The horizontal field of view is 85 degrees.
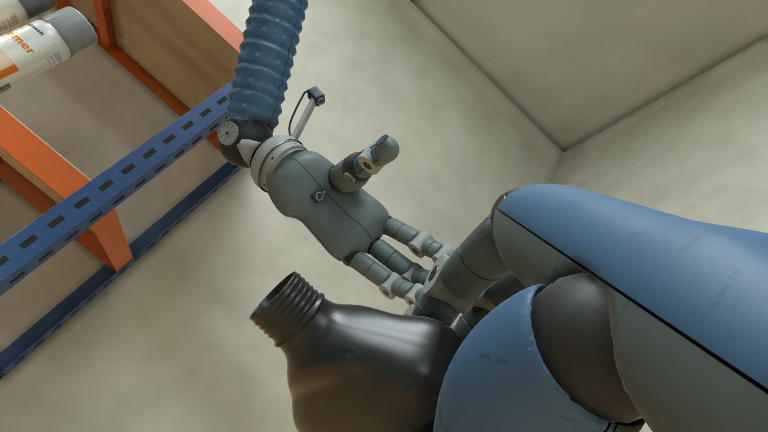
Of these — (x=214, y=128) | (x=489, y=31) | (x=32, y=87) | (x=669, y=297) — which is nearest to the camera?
(x=669, y=297)

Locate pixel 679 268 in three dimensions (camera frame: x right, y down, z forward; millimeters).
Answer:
(61, 11, 87)

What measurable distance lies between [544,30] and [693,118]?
555 mm

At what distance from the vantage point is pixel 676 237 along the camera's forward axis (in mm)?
96

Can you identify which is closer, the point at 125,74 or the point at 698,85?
the point at 125,74

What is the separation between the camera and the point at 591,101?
1.508 metres

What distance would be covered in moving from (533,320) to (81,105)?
1200 mm

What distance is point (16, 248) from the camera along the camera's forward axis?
0.532 m

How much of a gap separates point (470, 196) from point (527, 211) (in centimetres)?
129.2

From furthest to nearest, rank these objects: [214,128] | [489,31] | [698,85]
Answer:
[489,31] > [698,85] > [214,128]

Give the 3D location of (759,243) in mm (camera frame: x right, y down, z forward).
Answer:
(75, 5, 83)

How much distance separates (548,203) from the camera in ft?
0.494

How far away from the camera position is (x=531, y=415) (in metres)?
0.106

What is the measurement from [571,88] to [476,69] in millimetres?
362

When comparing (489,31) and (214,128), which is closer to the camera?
(214,128)

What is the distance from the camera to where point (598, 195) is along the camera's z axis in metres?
0.139

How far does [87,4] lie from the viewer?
1.010 m

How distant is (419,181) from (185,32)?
0.764m

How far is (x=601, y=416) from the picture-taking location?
103mm

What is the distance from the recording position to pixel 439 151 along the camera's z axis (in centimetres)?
143.2

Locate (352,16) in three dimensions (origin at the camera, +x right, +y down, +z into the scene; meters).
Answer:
(-0.110, -0.696, 1.463)

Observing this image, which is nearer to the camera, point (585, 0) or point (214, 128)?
point (214, 128)

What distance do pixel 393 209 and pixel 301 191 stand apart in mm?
723
